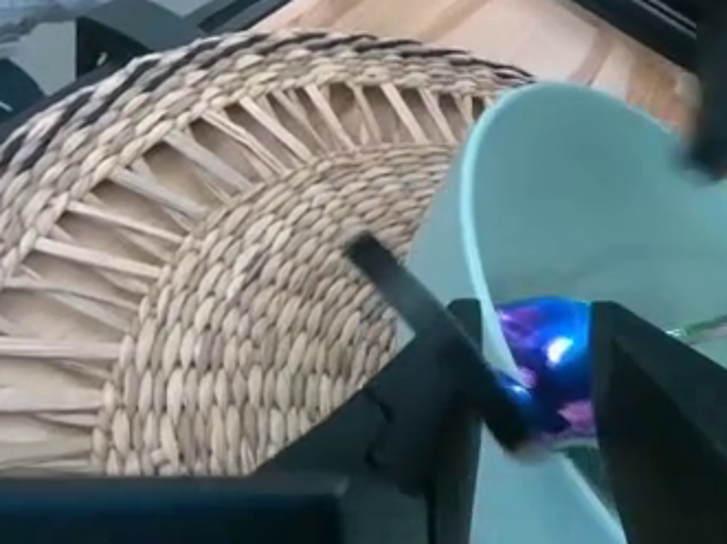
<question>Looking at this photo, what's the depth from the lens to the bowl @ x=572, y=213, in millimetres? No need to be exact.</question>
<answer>217 mm</answer>
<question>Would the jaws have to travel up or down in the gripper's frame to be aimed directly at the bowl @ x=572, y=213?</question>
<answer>down</answer>
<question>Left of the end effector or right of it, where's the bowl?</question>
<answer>right</answer>
